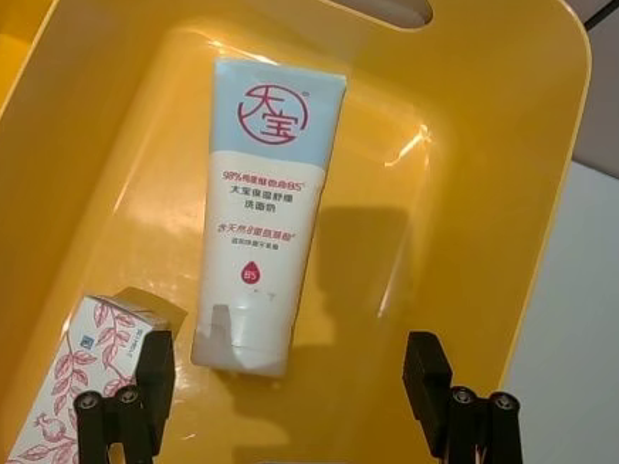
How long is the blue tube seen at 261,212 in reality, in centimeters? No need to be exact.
Looks like 14 centimeters.
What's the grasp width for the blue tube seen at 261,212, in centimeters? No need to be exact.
Approximately 5 centimeters.
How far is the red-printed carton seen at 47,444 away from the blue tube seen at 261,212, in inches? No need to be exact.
Around 5 inches.
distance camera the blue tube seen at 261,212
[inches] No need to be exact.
Close to 10 inches.
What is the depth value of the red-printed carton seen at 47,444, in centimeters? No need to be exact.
Looks like 23 centimeters.
